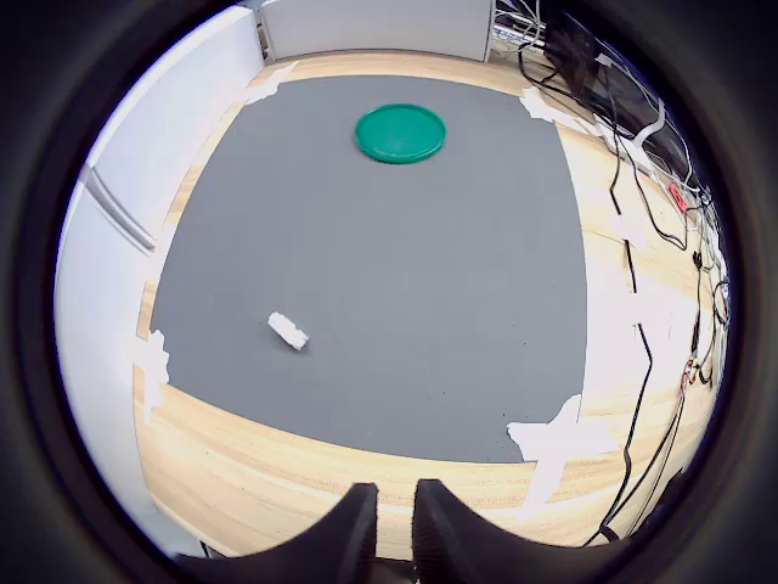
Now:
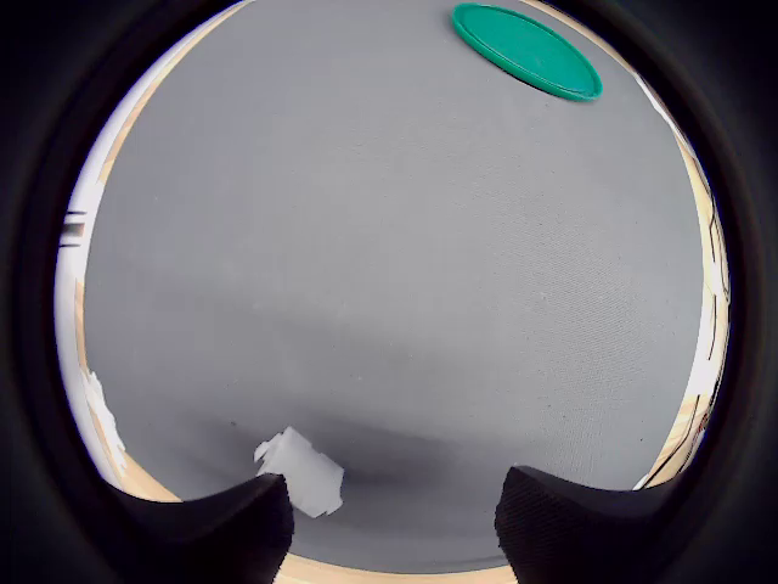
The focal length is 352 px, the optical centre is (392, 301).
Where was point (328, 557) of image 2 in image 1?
[303, 429]
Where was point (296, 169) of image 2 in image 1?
[298, 221]
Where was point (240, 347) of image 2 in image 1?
[274, 288]
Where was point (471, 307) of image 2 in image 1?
[364, 261]
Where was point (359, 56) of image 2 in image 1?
[320, 169]
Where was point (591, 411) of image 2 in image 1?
[448, 310]
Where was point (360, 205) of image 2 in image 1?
[322, 231]
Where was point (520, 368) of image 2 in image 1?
[391, 284]
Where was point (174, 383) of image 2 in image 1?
[236, 313]
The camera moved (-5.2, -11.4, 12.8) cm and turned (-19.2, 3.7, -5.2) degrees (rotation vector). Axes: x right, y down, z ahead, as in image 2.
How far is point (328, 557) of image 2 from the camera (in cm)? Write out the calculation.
Match in image 1: (303, 429)
Lens distortion: too large to triangulate
Depth: about 10.6 cm
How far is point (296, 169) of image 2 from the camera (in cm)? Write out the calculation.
Match in image 1: (298, 221)
Lens distortion: too large to triangulate
Depth: about 9.6 cm
